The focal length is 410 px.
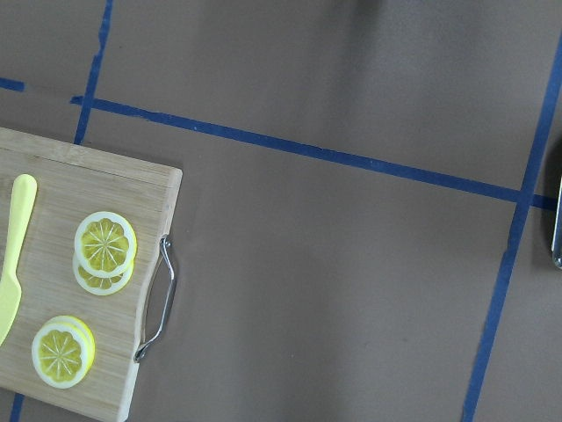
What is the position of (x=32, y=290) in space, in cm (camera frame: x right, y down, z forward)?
(-23.4, 7.6, 38.0)

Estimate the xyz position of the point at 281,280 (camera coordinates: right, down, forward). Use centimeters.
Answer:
(-0.1, 6.3, 36.1)

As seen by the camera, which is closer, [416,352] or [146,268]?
[416,352]

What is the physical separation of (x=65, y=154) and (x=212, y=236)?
15.7 centimetres

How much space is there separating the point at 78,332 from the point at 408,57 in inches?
14.87

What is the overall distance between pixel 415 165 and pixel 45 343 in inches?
14.43

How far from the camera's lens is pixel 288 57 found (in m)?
0.36

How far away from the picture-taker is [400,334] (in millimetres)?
344

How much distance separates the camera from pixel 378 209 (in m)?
0.35

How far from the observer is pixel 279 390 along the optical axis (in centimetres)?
36.0

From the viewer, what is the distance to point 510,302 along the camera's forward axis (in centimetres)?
33.1

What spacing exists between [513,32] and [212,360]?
14.99 inches

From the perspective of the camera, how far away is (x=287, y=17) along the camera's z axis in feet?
1.19

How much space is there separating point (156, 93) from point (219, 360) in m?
0.25

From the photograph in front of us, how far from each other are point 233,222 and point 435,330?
197 millimetres

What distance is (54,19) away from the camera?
1.307 ft

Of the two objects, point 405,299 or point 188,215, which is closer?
point 405,299

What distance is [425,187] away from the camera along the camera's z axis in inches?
13.46

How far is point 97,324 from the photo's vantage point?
0.37 m

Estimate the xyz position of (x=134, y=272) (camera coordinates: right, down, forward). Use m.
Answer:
(-0.132, 0.056, 0.364)

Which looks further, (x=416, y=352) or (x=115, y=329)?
(x=115, y=329)
